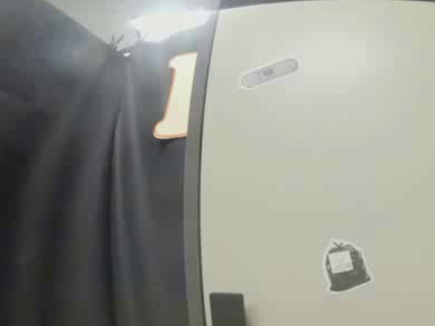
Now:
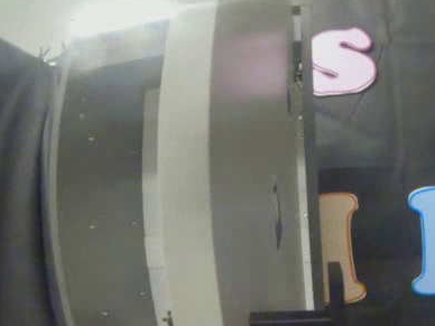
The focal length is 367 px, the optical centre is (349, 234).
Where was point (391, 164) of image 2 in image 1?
out of view
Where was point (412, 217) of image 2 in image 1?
out of view
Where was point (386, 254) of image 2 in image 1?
out of view
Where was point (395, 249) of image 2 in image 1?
out of view
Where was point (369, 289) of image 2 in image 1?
out of view
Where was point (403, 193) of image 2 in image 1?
out of view
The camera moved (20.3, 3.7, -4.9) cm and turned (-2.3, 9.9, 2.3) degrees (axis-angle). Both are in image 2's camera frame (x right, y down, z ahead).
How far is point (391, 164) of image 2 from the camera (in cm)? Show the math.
Match in image 1: out of view, so can't triangulate
Depth ≈ 88.6 cm
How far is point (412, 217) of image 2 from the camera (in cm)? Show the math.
Match in image 1: out of view, so can't triangulate
Depth ≈ 90.2 cm
